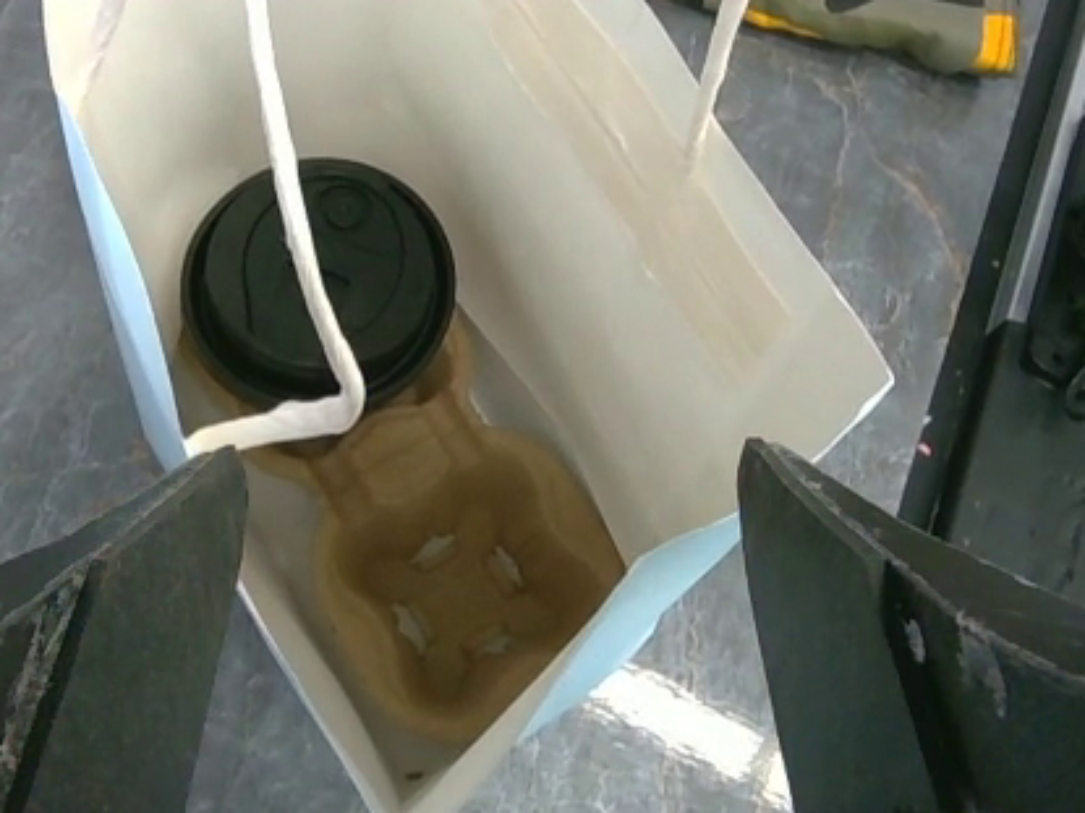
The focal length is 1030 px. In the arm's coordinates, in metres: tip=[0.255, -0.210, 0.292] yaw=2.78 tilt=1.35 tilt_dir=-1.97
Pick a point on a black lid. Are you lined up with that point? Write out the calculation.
Black lid: pixel (385, 254)
Going straight down, the gripper lands at: (396, 701)
Gap right in the image ≈ -0.015 m
Gap up in the image ≈ 0.127 m
Image right, in the arm's axes = (cos(yaw), sin(yaw)) = (cos(2.78), sin(2.78)) = (-0.935, 0.354)
Image up, in the arm's axes = (-sin(yaw), cos(yaw)) = (-0.354, -0.935)
Move = gap right × image right + gap up × image up = -0.015 × (-0.935, 0.354) + 0.127 × (-0.354, -0.935) = (-0.031, -0.124) m
New position = tip + move = (0.255, -0.210) + (-0.031, -0.124) = (0.224, -0.334) m
Distance to move = √((-0.031)² + (-0.124)²) = 0.128 m
Lined up (within 0.02 m)? 0.128 ≥ 0.02, so no
